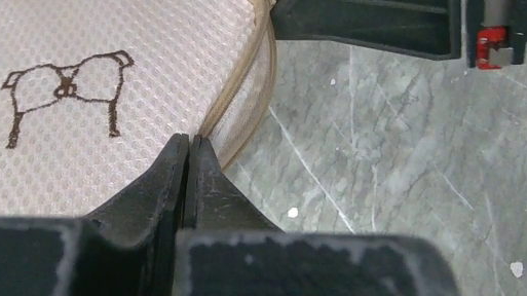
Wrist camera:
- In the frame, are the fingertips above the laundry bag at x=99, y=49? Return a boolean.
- False.
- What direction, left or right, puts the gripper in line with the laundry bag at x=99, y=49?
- Should be left.
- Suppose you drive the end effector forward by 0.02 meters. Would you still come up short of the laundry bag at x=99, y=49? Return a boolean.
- True
